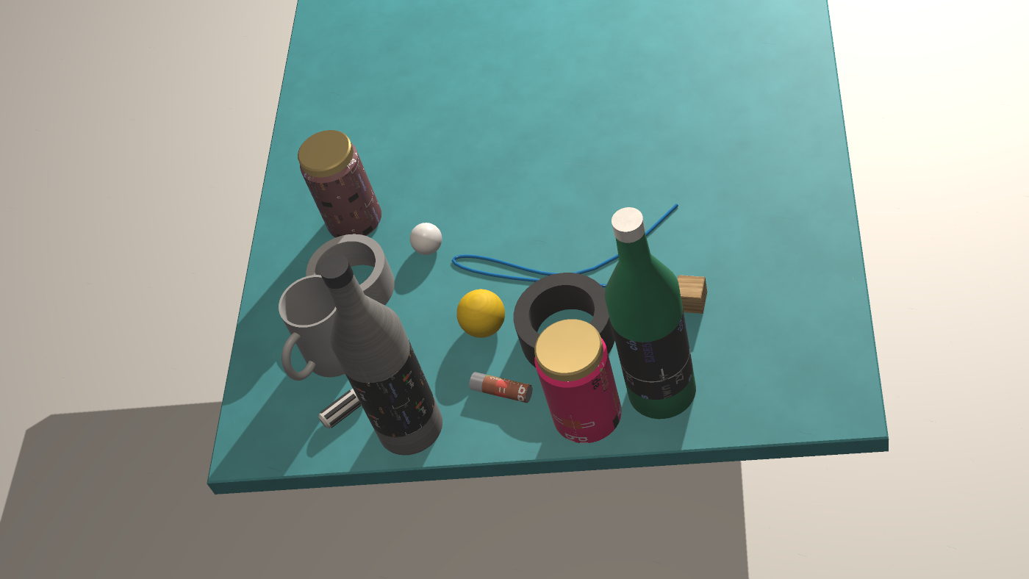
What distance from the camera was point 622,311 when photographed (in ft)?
4.675

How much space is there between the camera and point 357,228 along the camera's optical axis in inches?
70.41

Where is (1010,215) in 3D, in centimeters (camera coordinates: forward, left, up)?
(257.3, -89.6, 13.3)

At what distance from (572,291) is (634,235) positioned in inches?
12.07

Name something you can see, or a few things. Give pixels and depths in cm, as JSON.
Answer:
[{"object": "bottle", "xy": [380, 364], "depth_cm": 146.4}]

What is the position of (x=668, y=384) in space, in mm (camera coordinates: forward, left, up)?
(1516, -164, -101)

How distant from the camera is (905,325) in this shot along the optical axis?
2478mm

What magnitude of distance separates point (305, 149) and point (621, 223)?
0.529 metres

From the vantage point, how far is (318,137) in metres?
1.737

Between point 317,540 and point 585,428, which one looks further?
point 317,540

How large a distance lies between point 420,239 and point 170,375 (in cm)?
114.4

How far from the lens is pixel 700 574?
7.458ft

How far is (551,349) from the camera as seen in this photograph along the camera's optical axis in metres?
1.480

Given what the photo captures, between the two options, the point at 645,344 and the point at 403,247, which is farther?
the point at 403,247

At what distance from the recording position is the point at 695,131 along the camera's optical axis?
181.1 centimetres

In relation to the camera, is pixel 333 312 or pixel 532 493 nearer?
pixel 333 312

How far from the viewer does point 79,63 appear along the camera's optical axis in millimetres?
3341

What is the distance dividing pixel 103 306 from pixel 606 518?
45.40 inches
